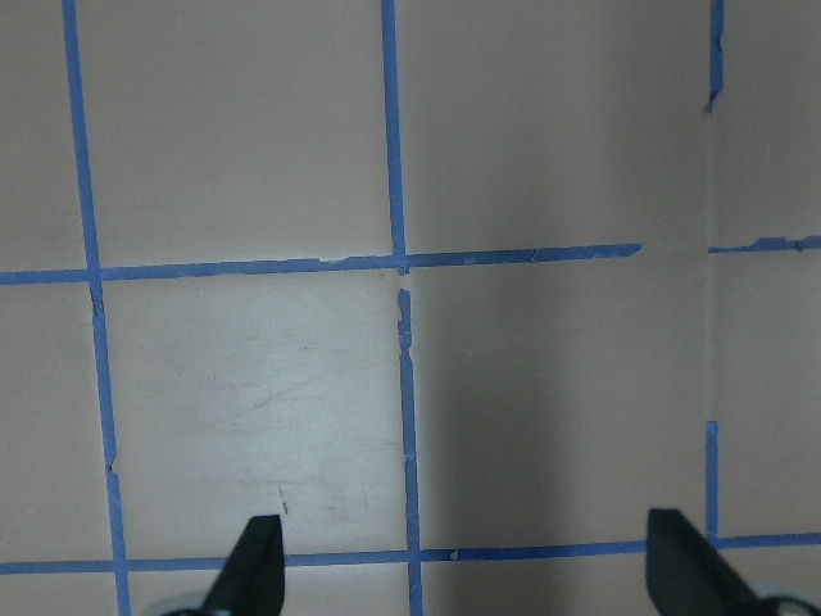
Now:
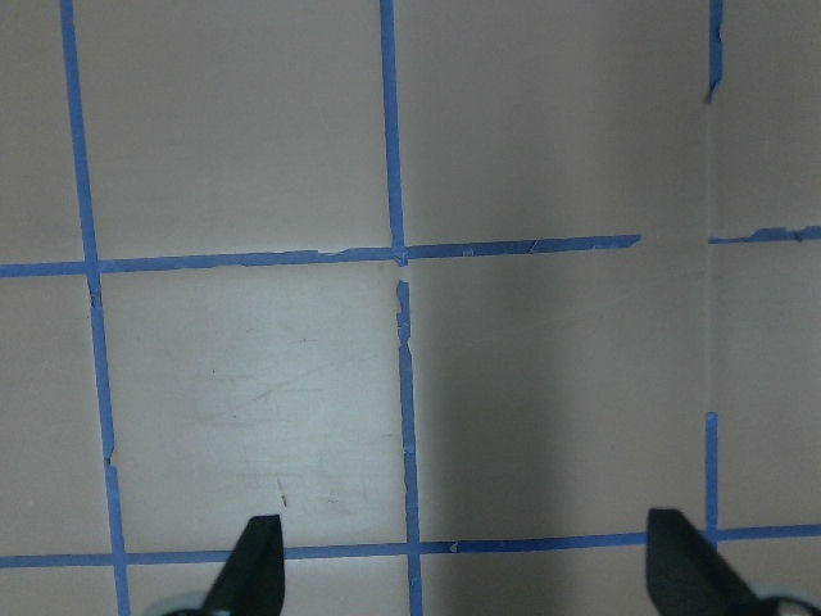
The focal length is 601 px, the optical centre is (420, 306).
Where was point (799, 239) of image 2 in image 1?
[799, 248]
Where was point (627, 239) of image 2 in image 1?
[628, 248]
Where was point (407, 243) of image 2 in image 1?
[408, 251]
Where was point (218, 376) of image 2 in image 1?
[220, 384]
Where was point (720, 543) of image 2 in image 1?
[720, 550]
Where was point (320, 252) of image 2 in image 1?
[321, 260]
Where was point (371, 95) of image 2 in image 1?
[373, 104]
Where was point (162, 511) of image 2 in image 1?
[163, 518]
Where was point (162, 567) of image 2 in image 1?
[163, 574]
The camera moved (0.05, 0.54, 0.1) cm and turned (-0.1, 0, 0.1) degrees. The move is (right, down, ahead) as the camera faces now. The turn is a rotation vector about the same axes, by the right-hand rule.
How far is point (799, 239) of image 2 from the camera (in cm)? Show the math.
Same point in image 1: (799, 248)
Lens distortion: small
Corrected for the turn = (799, 248) rotated by (0.1, 0, -0.1) degrees = (799, 246)
Parallax in y = 246 - 239 = 7 px, too small to triangulate
Depth ~ 45.0 cm
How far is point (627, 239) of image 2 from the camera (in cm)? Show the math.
Same point in image 1: (628, 248)
Lens distortion: small
Corrected for the turn = (628, 248) rotated by (0.1, 0, -0.1) degrees = (628, 247)
Parallax in y = 247 - 239 = 8 px, too small to triangulate
Depth ~ 45.1 cm
